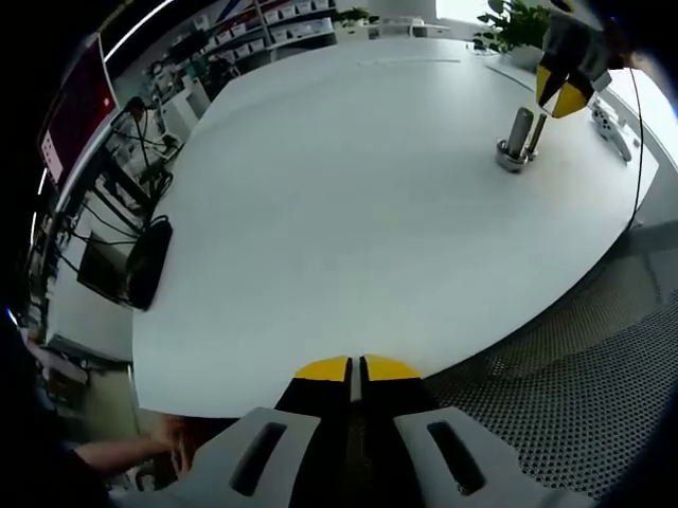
<question>Camera distance of the stud near [517, 135]?
A) 14.2 centimeters B) 28.5 centimeters</question>
<answer>A</answer>
<question>What distance separates the point at [206, 96] from the camera?
A) 468.5 centimeters B) 223.6 centimeters</question>
<answer>B</answer>
<question>distance from camera to the point at [257, 220]?
A) 9.9 centimeters B) 5.1 centimeters C) 19.3 centimeters</question>
<answer>C</answer>
<question>the depth at the point at [184, 201]?
A) 12.0 centimeters B) 24.1 centimeters</question>
<answer>B</answer>
<question>Please estimate how far the point at [206, 96] lies from the stud near [517, 135].
A) 2856.6 centimeters B) 1479.9 centimeters C) 766.7 centimeters D) 397.2 centimeters</question>
<answer>D</answer>
<question>How far is the point at [493, 365] from me, looking through this camera?
A) 10.9 centimeters B) 22.6 centimeters</question>
<answer>A</answer>
<question>For the log: distance between the point at [493, 365] and the point at [418, 243]?
A) 14.2 centimeters B) 20.0 centimeters C) 10.1 centimeters D) 28.2 centimeters</question>
<answer>C</answer>
<question>Can you tell if the point at [413, 339] is closer to the camera than the point at [260, 188]?
A) Yes B) No</question>
<answer>A</answer>
